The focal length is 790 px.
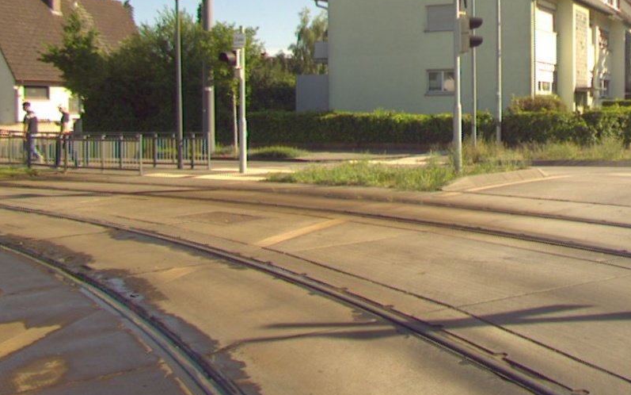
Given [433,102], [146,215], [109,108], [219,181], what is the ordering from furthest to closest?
[109,108] > [433,102] > [219,181] > [146,215]

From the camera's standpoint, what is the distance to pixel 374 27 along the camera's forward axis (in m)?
35.5

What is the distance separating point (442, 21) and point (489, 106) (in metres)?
4.30

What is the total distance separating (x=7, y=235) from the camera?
34.5 ft

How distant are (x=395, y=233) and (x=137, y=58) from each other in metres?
30.5

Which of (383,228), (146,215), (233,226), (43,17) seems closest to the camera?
(383,228)

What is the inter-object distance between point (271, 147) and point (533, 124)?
1144 centimetres

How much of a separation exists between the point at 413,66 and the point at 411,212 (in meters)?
24.4

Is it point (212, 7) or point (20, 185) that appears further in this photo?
point (212, 7)

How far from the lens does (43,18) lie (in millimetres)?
56808

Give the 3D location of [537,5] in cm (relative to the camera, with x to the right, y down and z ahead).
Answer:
(938, -785, 3210)

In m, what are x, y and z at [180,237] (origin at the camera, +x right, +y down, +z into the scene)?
(-1.55, 0.44, 9.86)

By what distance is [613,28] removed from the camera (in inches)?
1702

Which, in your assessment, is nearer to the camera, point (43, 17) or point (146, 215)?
point (146, 215)

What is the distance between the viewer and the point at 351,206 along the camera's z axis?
12283mm

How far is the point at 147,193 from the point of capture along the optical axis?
15675mm

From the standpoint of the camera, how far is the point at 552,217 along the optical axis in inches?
393

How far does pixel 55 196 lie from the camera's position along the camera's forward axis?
625 inches

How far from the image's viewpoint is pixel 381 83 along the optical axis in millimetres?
35572

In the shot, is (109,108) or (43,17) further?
(43,17)

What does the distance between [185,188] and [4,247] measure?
6.78m

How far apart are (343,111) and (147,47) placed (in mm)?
9408

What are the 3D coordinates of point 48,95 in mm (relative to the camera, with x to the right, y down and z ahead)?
(-16756, -6475, 54033)
